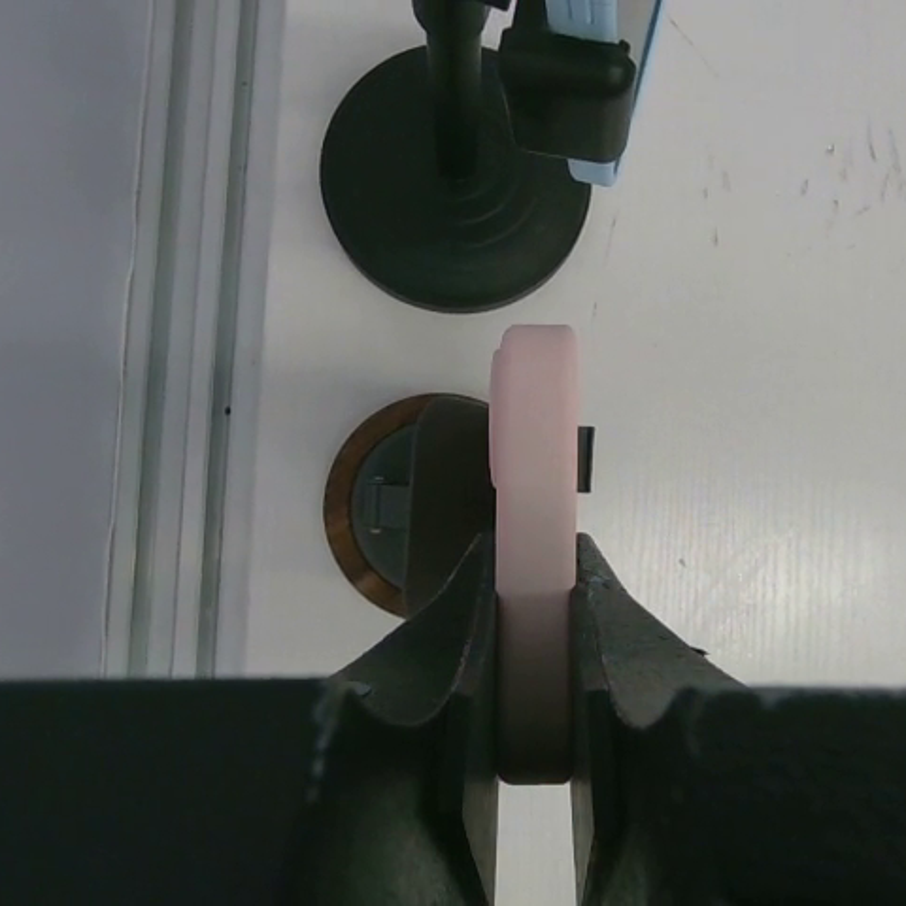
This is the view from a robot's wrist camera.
What's the pink-cased phone's width? 1.2 centimetres.
Compute the norm of the vector from the brown-rimmed round phone stand at pixel (382, 510) to the pink-cased phone at pixel (538, 435). 18.2 centimetres.
camera to the pink-cased phone distance pls 11.4 centimetres.
Can u tell how long the pink-cased phone is 6.9 centimetres.
